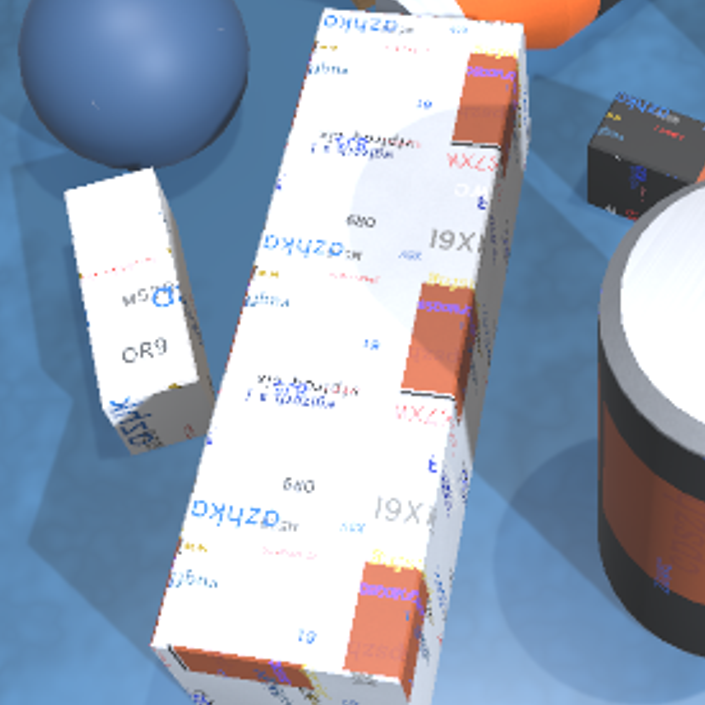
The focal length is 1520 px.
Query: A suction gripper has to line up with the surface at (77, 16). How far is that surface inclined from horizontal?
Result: Approximately 22 degrees.
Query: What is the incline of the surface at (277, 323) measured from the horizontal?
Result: Approximately 0 degrees.
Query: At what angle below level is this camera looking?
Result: Approximately 61 degrees.
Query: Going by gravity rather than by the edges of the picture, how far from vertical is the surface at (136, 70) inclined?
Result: Approximately 41 degrees.
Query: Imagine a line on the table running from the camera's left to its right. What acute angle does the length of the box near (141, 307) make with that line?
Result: Approximately 76 degrees.
